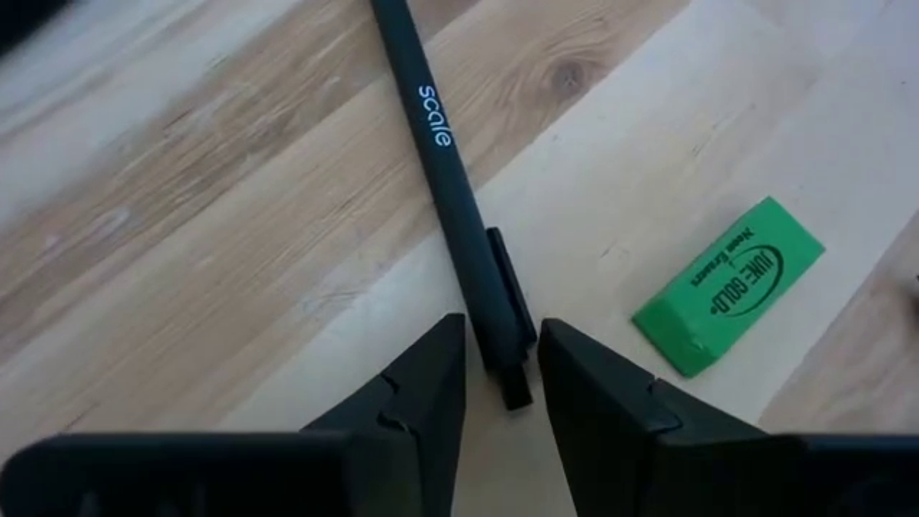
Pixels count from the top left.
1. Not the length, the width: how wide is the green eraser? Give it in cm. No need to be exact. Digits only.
2
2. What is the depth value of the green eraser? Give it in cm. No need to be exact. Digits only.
11
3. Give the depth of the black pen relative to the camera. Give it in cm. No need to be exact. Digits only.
12
